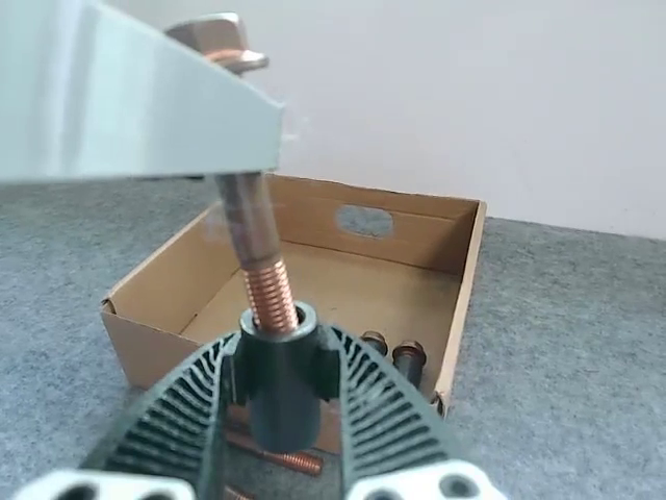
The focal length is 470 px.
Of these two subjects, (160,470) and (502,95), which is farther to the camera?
(502,95)

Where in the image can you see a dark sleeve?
(278, 392)

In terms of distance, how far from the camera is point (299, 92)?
438 millimetres

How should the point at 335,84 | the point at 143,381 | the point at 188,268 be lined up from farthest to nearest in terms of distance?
the point at 335,84 > the point at 188,268 > the point at 143,381

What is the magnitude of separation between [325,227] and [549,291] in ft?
0.585

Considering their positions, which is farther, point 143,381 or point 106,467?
point 143,381

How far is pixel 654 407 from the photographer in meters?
0.261

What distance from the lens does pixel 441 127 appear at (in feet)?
1.349

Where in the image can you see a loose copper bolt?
[276, 455]

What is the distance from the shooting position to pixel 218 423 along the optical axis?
96 mm

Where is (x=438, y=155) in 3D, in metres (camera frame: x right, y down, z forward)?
(0.100, -0.080, 0.425)

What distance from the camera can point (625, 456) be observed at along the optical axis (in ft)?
0.780

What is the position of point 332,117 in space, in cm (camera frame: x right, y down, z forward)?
(0.4, -11.9, 44.0)

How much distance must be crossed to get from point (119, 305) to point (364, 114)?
0.891 feet

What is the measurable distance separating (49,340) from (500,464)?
0.287 metres

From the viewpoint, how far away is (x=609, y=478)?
230 mm

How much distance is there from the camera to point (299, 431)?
0.425ft

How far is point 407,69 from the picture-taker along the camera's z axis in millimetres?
396
